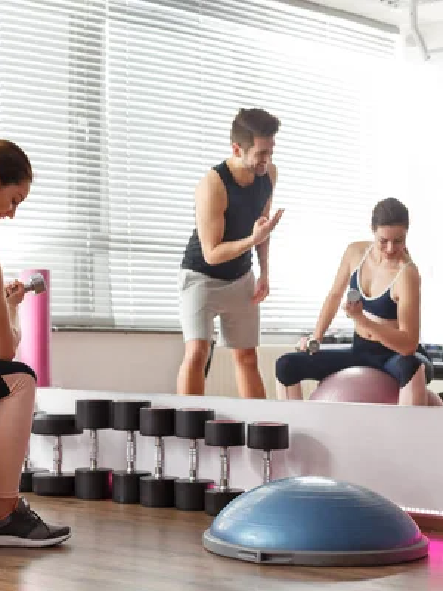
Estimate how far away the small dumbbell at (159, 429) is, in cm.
384.4
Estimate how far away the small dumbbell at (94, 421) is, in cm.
408.2
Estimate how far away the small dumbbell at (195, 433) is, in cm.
376.6
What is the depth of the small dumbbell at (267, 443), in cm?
353.7
